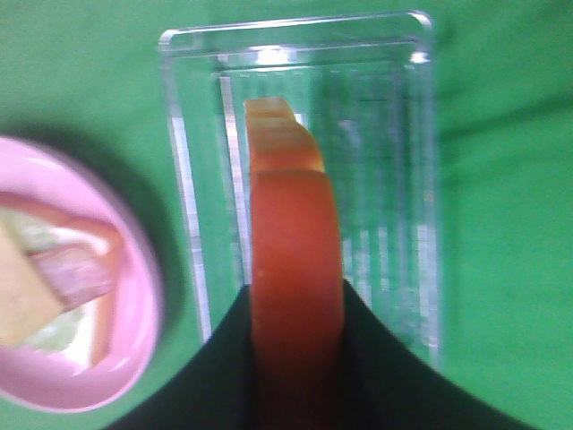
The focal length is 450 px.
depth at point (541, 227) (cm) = 24.9
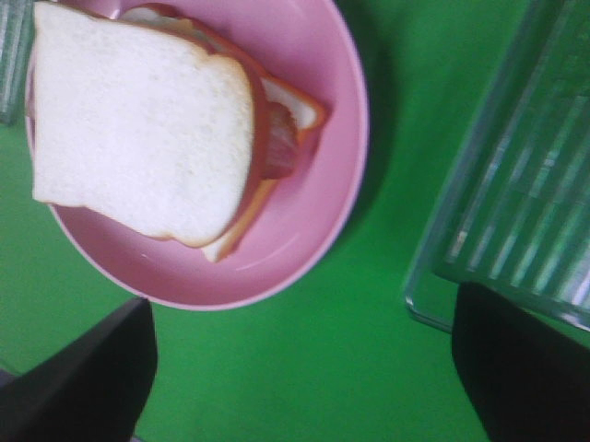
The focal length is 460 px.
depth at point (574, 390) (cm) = 7.1
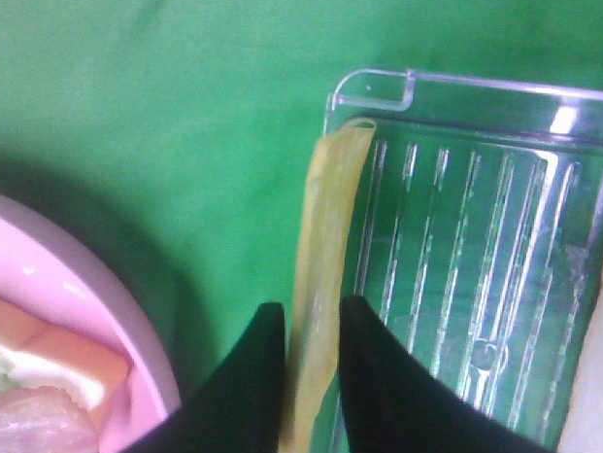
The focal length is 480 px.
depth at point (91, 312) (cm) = 19.8
